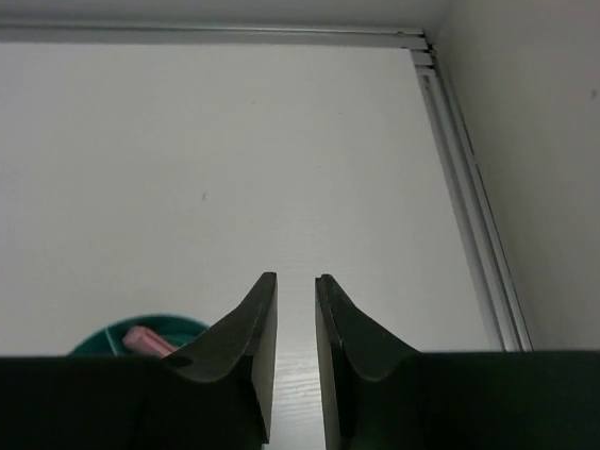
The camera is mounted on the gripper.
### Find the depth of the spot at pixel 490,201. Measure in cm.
Approx. 50.7 centimeters

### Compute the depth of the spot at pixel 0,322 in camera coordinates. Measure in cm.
Approx. 36.5 centimeters

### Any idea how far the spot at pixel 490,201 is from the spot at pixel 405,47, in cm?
Approx. 24.5 centimeters

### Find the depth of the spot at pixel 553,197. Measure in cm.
Approx. 41.1 centimeters

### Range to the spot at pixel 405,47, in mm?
Approx. 576 millimeters

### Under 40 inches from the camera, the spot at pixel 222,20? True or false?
True

